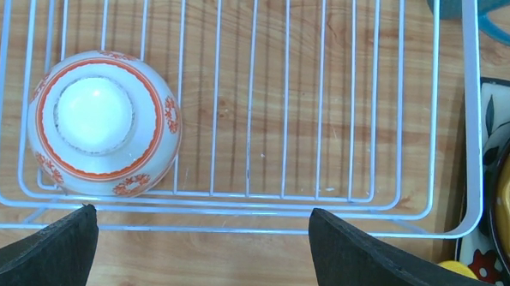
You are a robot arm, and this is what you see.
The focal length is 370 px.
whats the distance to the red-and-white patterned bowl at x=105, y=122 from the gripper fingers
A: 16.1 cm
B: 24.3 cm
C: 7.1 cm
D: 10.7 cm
D
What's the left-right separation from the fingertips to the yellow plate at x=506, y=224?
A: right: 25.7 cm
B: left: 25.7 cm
A
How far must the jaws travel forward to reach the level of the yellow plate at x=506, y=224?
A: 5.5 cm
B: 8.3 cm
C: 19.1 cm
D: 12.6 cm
B
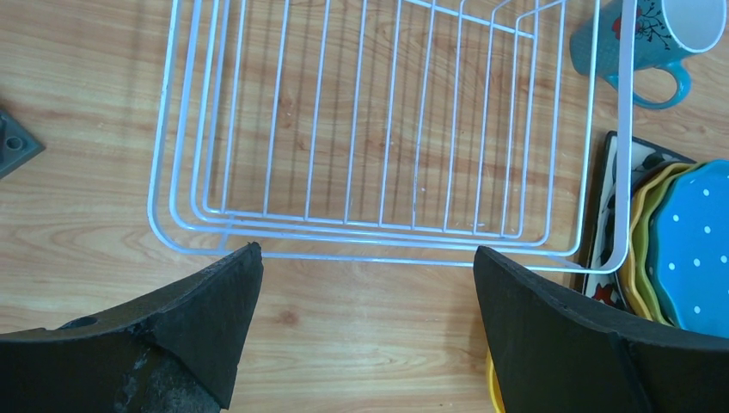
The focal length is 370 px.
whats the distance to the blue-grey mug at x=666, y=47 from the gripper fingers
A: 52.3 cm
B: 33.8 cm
B
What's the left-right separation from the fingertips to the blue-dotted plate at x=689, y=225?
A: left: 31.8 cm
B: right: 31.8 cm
B
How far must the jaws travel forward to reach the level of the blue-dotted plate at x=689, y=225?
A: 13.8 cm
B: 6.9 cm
A
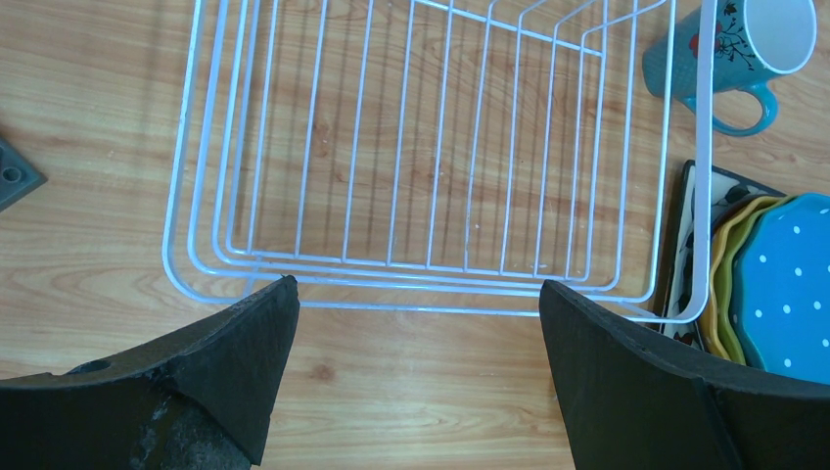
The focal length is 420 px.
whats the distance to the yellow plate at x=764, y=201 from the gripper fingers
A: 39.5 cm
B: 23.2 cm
A
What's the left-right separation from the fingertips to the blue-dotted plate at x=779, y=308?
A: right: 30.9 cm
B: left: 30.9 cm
A
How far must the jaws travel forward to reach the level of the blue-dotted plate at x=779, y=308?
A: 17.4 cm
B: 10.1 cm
B
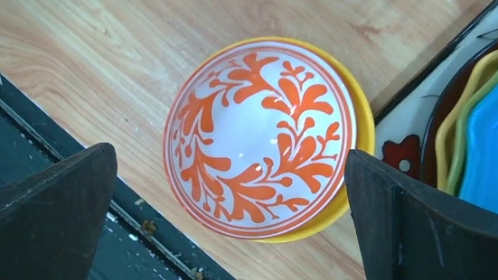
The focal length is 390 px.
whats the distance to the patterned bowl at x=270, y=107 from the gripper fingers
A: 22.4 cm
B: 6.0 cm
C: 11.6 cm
C
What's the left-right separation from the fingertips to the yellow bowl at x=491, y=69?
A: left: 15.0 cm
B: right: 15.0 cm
B
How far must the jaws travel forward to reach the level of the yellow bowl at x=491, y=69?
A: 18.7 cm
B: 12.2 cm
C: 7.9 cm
C
